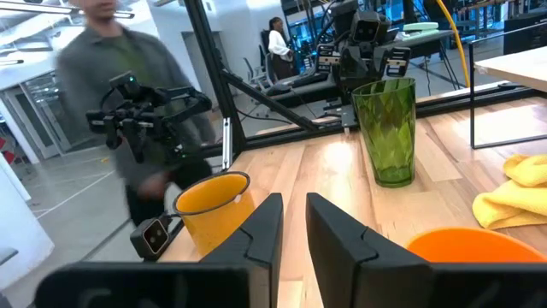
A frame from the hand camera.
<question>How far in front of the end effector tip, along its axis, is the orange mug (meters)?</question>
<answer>0.070</answer>
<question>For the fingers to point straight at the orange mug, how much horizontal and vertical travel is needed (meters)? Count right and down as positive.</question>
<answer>[+0.136, +0.076]</answer>
